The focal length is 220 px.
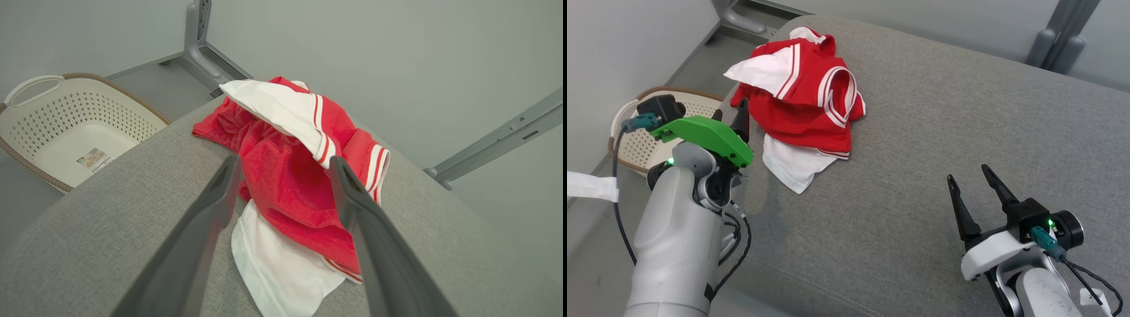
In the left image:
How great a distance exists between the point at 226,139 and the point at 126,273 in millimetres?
168

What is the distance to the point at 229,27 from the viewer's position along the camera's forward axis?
0.78 metres

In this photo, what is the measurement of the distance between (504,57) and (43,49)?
998mm

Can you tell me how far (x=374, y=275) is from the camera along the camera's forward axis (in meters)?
0.06

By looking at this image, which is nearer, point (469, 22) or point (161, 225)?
point (161, 225)

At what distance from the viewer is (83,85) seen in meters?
0.51

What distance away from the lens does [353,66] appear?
0.66 m

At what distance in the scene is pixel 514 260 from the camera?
1.325 ft

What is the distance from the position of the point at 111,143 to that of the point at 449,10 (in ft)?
2.94

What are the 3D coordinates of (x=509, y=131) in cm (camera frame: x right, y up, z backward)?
(59.6, 7.1, -56.7)

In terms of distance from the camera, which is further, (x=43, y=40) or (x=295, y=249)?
(x=43, y=40)

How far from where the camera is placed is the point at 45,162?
19.23 inches

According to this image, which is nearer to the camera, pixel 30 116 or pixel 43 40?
pixel 43 40

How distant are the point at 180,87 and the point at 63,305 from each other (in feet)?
2.42

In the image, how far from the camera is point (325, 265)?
23.6cm

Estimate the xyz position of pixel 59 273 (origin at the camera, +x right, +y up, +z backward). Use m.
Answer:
(-0.181, -0.094, -0.173)

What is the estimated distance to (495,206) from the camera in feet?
2.27

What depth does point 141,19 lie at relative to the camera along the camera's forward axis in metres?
0.55

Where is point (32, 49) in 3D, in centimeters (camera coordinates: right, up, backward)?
(-48.7, 21.2, -39.5)

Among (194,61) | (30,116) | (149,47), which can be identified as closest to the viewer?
(30,116)

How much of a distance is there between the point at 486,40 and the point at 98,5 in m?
0.87

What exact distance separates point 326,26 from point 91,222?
2.261ft

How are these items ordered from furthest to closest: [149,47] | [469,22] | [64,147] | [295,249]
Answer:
[149,47]
[64,147]
[469,22]
[295,249]
